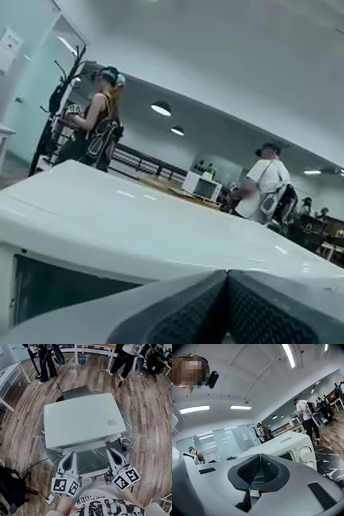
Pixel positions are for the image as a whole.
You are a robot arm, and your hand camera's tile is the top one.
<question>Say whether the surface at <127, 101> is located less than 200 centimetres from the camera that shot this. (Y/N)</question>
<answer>N</answer>
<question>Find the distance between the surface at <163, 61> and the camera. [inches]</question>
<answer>Roughly 130.7 inches.</answer>
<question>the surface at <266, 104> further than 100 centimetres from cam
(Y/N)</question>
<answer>Y</answer>
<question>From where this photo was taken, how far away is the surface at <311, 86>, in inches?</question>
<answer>The camera is 115.2 inches from the surface at <311, 86>.</answer>
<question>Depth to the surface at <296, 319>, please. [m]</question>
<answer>It's 0.055 metres away.</answer>
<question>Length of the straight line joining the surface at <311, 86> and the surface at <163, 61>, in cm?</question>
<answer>~254.5 centimetres</answer>
